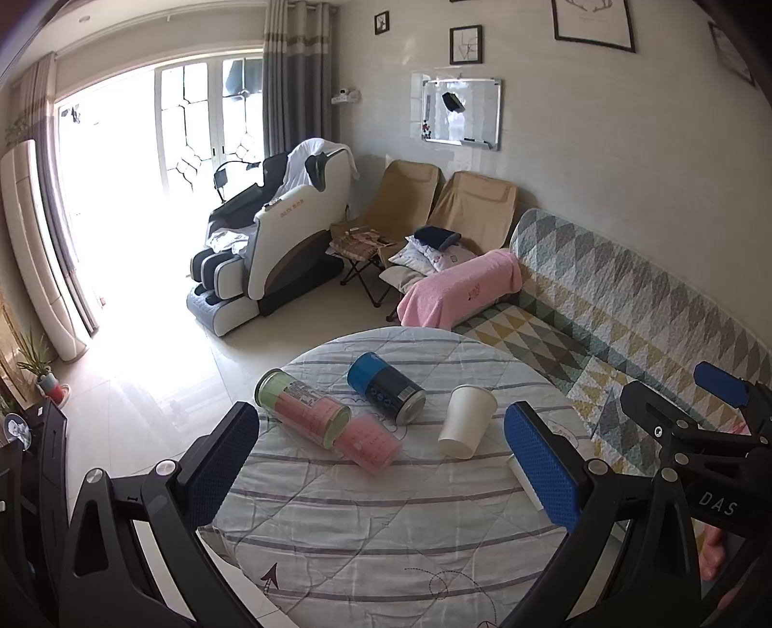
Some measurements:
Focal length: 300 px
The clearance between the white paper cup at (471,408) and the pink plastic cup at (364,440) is 0.055 m.
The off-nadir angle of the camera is 55 deg.
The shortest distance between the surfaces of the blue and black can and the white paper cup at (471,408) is 0.034 m.
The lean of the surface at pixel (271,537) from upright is 90 deg.
